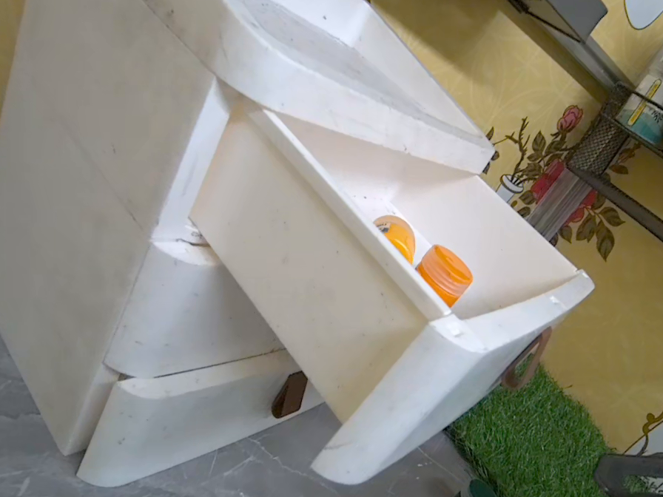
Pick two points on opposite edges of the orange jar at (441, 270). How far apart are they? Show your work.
Actual size ≈ 3.7 cm
Edges: (425, 254), (463, 291)
Apparent size = sqrt((463 - 425)^2 + (291 - 254)^2) = 53 px
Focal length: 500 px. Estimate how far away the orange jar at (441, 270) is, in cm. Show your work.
Distance from the camera = focal length * actual size / apparent size = 500 * 3.7 / 53 = 34.9 cm
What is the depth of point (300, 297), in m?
0.202
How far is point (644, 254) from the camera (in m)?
0.789
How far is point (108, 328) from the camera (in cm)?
25.5
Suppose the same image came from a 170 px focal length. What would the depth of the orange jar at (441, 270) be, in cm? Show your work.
Distance from the camera = focal length * actual size / apparent size = 170 * 3.7 / 53 = 11.9 cm
